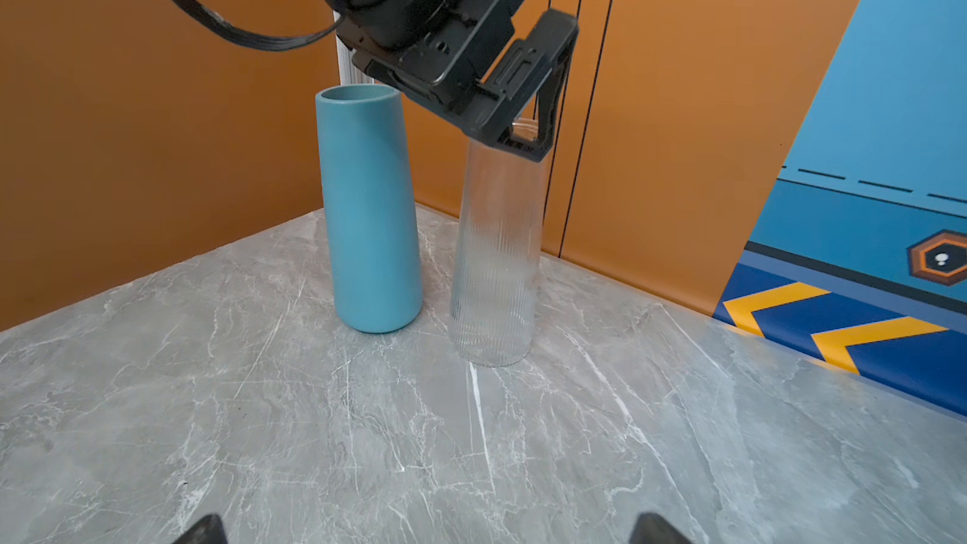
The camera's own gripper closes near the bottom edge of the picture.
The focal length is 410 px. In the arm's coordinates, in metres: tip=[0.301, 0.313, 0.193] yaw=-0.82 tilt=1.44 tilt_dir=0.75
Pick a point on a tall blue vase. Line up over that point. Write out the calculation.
Tall blue vase: pixel (370, 212)
Spot straight below the gripper: below the picture
Offset right in the picture: about -0.048 m
Offset up in the picture: about 0.293 m
Picture right, in the arm's axes = (cos(yaw), sin(yaw)) = (cos(-0.82), sin(-0.82)) = (0.682, -0.731)
Picture up, in the arm's axes = (-sin(yaw), cos(yaw)) = (0.731, 0.682)
Move = offset right * picture right + offset up * picture up = -0.048 * (0.682, -0.731) + 0.293 * (0.731, 0.682) = (0.181, 0.235) m
Goal = tip + move = (0.301, 0.313) + (0.181, 0.235) = (0.482, 0.548) m
Length of the move = sqrt(0.181^2 + 0.235^2) = 0.297 m
Lined up before moving (within 0.02 m)? 0.297 >= 0.02, so no
